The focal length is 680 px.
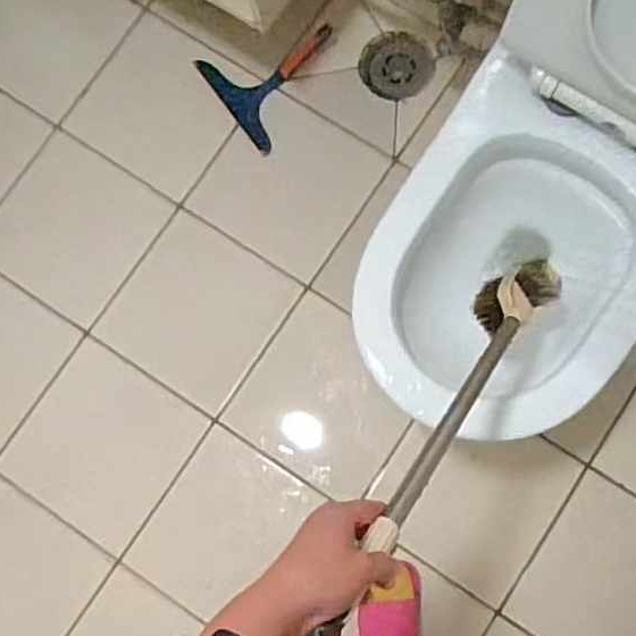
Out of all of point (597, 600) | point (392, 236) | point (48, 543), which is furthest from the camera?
point (48, 543)

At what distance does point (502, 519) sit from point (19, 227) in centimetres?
107.3

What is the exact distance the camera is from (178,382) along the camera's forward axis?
50.04 inches

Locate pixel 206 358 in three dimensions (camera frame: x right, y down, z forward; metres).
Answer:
(-0.206, 0.077, 1.267)

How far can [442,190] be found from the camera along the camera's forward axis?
896 mm

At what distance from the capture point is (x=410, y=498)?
1.736 feet

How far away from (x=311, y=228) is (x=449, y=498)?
56.2cm

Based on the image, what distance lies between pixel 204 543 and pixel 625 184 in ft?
2.918

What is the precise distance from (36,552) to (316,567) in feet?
3.290

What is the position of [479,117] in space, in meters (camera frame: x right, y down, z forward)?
(0.214, -0.262, 0.904)

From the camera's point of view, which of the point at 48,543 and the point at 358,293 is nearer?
the point at 358,293

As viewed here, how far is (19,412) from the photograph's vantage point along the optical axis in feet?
4.249

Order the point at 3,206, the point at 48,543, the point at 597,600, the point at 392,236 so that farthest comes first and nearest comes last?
1. the point at 3,206
2. the point at 48,543
3. the point at 597,600
4. the point at 392,236

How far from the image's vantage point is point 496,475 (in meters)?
1.169

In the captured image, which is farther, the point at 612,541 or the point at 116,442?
the point at 116,442

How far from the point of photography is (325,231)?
1304 mm

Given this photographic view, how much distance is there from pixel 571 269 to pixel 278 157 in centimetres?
62.1

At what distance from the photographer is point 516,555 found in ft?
3.767

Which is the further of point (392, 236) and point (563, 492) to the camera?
point (563, 492)

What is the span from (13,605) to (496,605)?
873 millimetres

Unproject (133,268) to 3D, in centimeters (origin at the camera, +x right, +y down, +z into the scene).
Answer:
(-35.6, -9.3, 134.5)

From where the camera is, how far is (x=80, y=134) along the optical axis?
1384 mm

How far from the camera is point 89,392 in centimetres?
130.1
